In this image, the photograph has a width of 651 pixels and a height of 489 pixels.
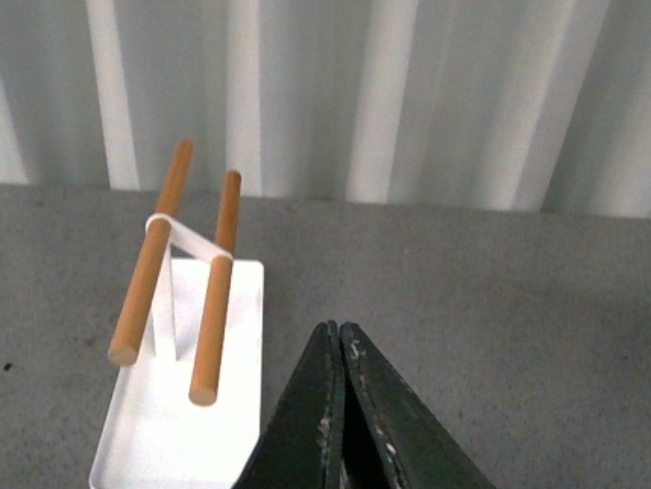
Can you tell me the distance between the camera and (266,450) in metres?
0.069

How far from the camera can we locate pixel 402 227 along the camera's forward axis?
0.676 metres

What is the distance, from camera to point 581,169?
2.379 feet

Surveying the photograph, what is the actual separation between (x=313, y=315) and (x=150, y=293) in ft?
0.749

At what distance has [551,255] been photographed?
0.648 meters

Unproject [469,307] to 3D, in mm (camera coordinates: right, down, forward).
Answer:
(129, 56, 562)

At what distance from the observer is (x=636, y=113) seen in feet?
2.224

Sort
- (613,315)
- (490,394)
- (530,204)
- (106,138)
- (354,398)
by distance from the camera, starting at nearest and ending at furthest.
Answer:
(354,398)
(490,394)
(613,315)
(106,138)
(530,204)

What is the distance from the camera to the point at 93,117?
0.647 m

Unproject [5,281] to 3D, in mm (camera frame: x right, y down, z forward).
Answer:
(-294, 34, 533)

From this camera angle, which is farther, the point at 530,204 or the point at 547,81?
the point at 530,204

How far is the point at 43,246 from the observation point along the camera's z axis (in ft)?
1.916

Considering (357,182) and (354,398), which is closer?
(354,398)

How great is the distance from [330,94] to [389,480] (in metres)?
0.605

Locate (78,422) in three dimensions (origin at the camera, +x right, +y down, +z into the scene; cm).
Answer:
(-17.2, 12.4, 41.3)

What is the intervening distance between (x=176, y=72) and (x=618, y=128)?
0.490 m

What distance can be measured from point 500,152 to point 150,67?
1.282ft

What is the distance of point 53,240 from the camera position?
0.596 metres

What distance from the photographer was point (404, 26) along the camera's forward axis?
1.920 ft

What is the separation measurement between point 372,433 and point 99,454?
0.362 metres

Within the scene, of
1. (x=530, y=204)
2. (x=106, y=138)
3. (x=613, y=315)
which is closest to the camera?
(x=613, y=315)

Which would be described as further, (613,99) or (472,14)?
(613,99)

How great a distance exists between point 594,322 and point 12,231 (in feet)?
1.870
